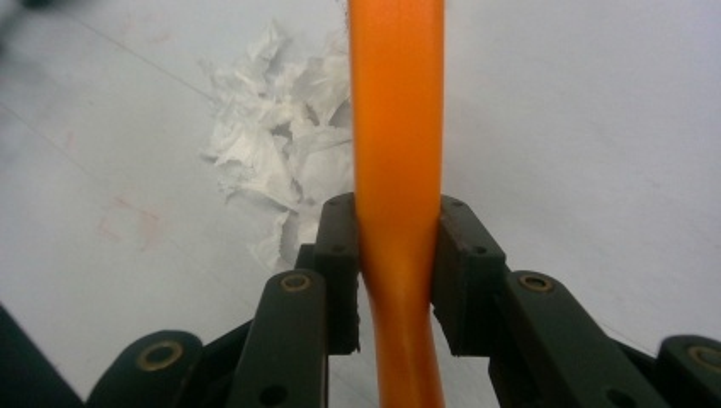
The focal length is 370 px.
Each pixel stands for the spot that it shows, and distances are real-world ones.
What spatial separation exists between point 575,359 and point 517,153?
0.156 m

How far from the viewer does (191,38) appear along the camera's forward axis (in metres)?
0.268

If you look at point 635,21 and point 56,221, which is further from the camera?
point 56,221

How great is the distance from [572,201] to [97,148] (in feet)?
1.018

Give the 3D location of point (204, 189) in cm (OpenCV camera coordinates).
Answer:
(-9.8, -1.0, 23.4)

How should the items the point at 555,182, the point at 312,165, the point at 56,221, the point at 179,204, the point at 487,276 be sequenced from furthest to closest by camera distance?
the point at 56,221
the point at 179,204
the point at 312,165
the point at 555,182
the point at 487,276

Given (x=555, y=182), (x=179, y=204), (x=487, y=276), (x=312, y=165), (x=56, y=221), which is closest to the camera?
(x=487, y=276)

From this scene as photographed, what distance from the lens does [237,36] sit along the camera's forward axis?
257mm

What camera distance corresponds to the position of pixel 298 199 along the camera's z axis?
21.2cm

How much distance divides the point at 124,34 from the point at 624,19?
1.113 ft

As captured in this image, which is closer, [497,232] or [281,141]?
[497,232]

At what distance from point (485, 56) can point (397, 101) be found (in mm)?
151

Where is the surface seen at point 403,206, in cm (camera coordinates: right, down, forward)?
(1.1, 0.0, 8.9)

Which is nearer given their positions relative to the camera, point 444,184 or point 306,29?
point 444,184

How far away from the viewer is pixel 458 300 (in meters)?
0.077

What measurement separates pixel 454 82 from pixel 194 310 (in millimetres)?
201

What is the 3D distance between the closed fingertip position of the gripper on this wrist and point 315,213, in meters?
0.101

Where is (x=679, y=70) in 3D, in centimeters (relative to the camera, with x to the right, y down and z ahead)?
(15.9, -6.7, 18.1)

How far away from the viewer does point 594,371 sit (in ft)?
0.165

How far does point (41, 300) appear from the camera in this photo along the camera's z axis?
0.250 m

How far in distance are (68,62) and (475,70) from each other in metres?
0.316

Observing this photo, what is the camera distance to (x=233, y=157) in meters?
0.227

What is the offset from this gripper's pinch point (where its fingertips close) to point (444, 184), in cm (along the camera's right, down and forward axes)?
(3.6, -1.9, 8.3)

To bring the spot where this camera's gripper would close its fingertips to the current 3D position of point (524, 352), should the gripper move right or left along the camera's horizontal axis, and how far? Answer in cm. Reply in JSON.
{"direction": "right", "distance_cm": 1.8}

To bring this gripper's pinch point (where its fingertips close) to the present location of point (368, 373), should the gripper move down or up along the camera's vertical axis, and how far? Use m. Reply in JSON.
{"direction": "down", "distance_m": 0.076}

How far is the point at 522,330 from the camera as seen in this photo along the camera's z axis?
0.204ft

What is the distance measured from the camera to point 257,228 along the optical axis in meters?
0.217
